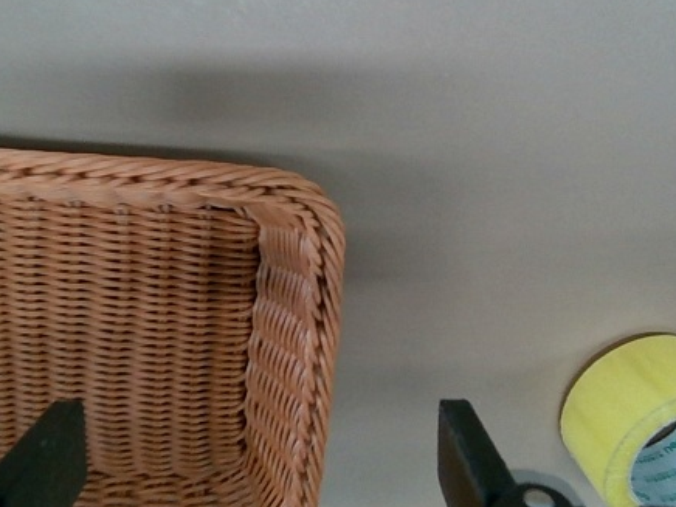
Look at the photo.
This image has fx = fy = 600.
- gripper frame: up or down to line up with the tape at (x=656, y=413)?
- down
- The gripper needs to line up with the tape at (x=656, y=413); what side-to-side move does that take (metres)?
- right 0.208 metres
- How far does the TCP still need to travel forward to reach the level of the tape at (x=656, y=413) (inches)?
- 6.4 inches
